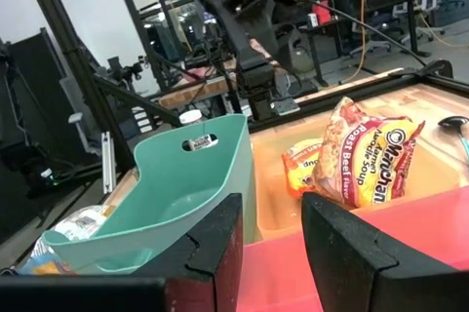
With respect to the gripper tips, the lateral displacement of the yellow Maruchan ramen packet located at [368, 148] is 12.1 cm right.
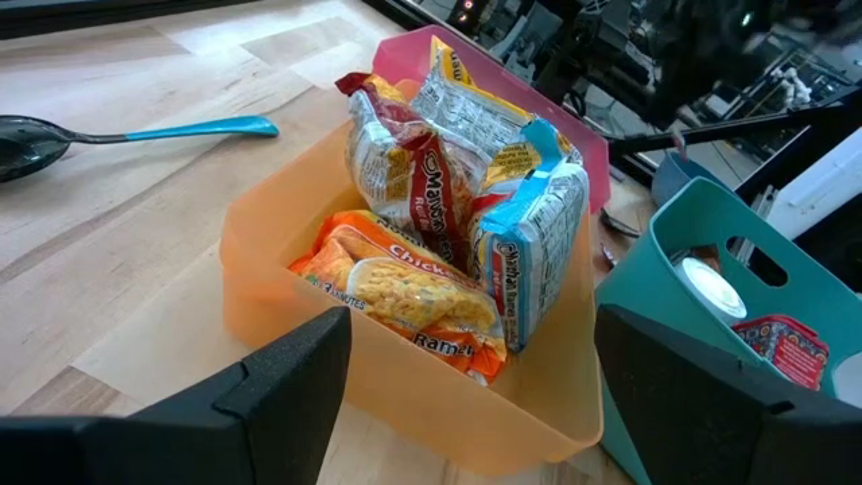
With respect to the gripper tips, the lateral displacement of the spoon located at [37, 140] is 21.1 cm left.
